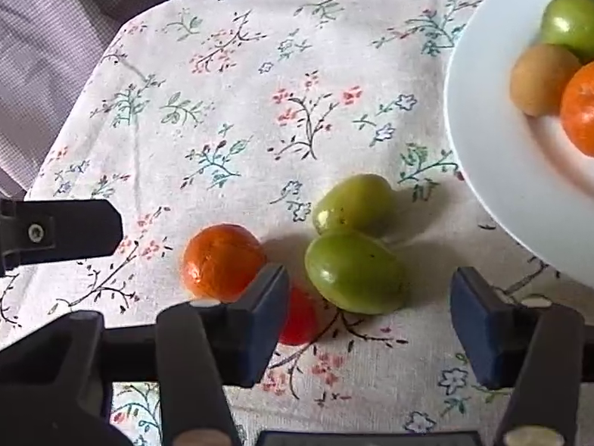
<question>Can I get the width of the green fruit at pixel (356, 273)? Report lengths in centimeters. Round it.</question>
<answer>approx. 3cm</answer>
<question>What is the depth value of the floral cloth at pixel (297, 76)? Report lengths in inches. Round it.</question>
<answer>approx. 12in</answer>
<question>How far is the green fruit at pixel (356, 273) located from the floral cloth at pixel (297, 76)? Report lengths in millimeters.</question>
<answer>approx. 148mm</answer>
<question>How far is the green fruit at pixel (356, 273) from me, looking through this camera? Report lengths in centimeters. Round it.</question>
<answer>approx. 17cm</answer>
